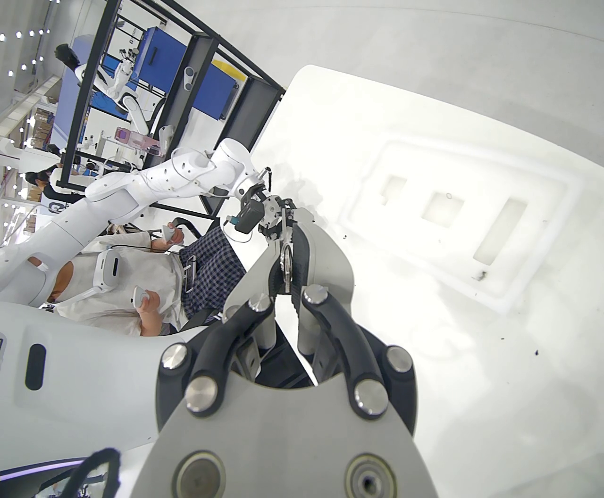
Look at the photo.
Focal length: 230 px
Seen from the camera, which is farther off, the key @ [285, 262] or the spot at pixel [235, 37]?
The spot at pixel [235, 37]
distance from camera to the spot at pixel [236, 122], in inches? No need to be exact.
52 in
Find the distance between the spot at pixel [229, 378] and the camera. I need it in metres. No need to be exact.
0.06 m
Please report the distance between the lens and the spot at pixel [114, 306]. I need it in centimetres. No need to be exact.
79 cm
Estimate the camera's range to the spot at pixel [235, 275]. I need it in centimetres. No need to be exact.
85 cm
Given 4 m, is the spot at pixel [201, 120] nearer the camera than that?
Yes
